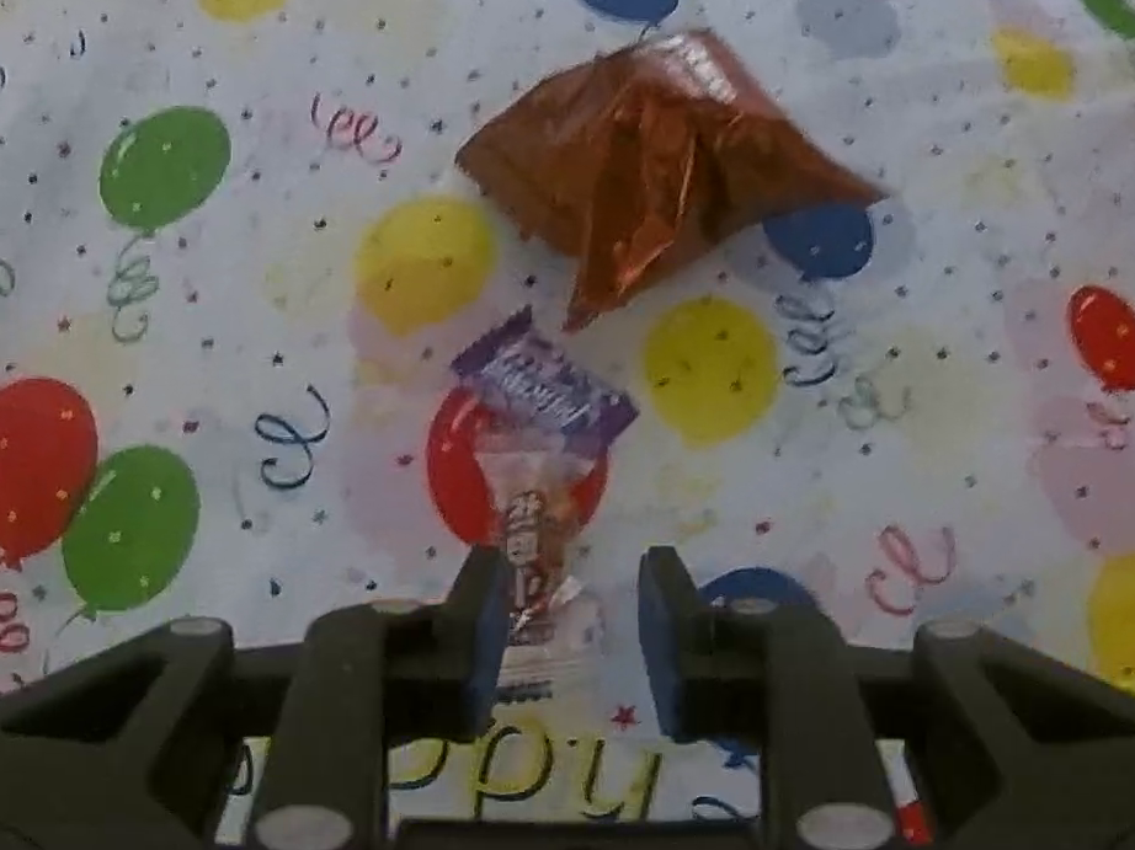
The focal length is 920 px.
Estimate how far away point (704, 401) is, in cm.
23.6
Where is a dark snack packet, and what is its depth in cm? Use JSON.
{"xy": [656, 150], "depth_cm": 22.0}
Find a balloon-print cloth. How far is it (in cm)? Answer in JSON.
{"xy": [68, 262], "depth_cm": 23.6}
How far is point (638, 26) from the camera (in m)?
0.319
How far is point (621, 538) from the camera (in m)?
0.213
